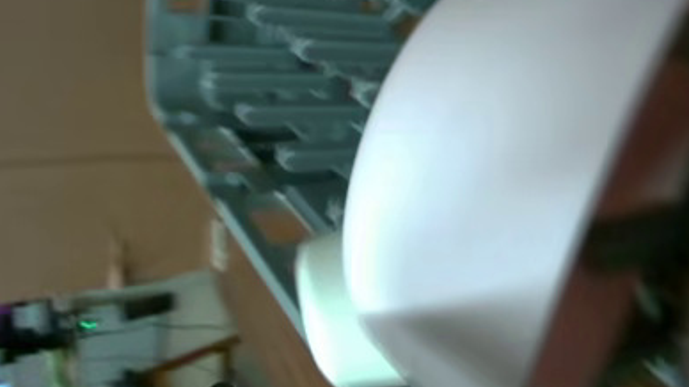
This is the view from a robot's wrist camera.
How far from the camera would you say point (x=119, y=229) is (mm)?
582 millimeters.
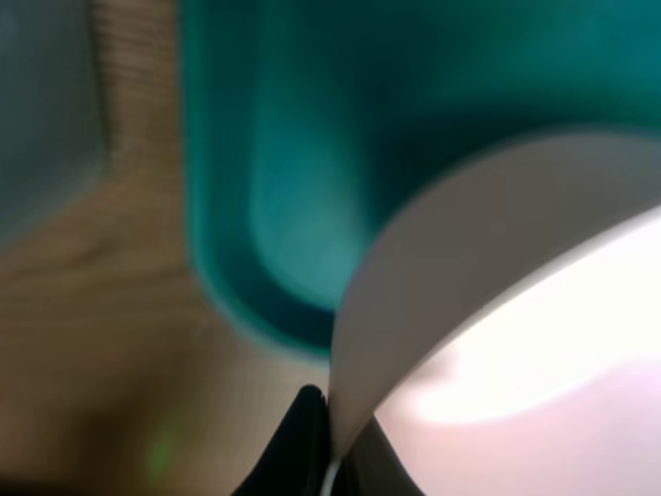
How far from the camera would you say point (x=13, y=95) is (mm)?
97 millimeters.
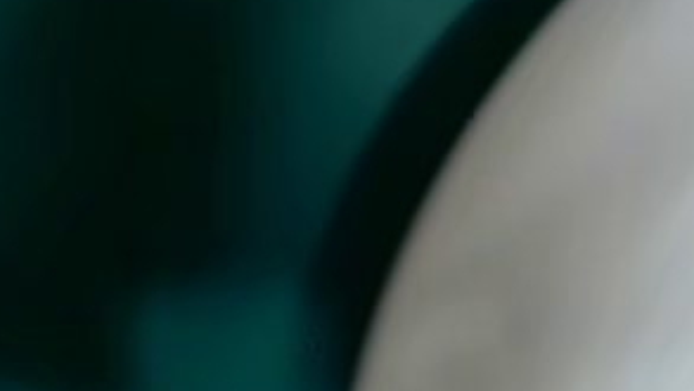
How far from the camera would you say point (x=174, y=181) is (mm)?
107 millimeters.
